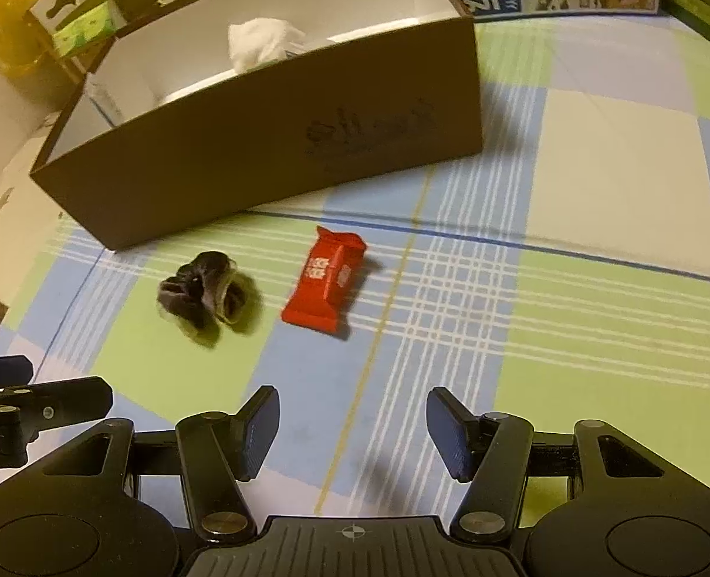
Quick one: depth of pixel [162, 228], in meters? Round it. About 0.34 m.
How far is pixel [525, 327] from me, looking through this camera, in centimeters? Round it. About 24 cm.
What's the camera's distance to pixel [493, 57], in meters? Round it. About 0.36 m.
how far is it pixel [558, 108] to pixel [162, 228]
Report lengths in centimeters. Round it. About 35 cm.
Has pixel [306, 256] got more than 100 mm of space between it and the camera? Yes.
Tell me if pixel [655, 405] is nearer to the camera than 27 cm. Yes.
